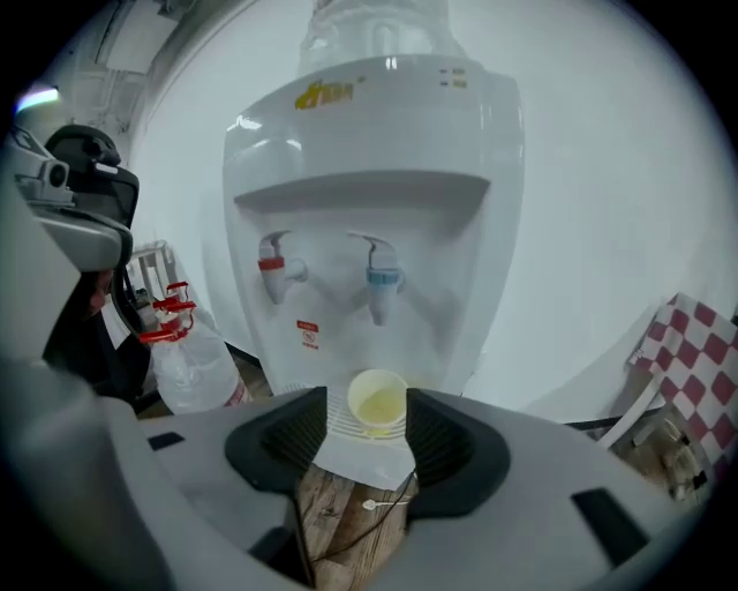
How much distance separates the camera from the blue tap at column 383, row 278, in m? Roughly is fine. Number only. 0.11
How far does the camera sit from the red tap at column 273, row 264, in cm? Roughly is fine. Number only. 14
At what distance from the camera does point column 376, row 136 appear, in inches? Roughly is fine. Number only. 4
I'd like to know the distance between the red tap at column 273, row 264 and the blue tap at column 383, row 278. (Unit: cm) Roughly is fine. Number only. 10
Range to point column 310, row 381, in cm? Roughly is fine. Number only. 27
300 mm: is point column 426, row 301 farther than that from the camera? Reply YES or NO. NO
